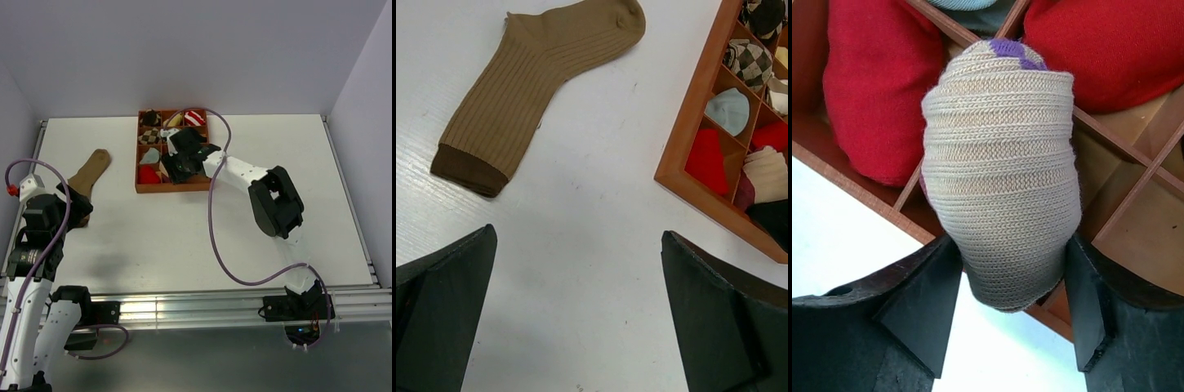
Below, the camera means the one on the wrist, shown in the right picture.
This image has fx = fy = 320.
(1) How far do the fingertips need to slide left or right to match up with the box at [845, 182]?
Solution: left 0.078m
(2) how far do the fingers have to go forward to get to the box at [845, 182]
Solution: approx. 0.018m
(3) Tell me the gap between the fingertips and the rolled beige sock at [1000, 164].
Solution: approx. 0.055m
